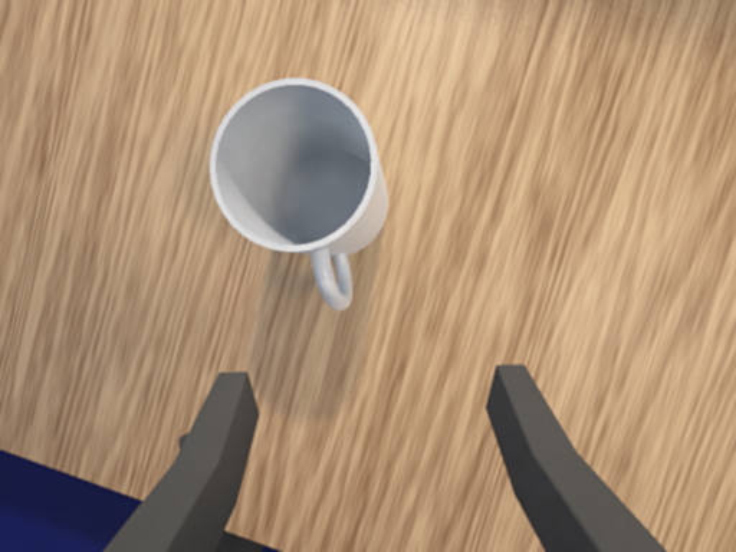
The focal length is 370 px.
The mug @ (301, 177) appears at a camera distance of 29.0 centimetres.
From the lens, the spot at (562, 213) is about 27.5 centimetres away.
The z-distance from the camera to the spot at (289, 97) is 19.5 centimetres.
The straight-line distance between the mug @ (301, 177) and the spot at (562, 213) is 20.0 centimetres.
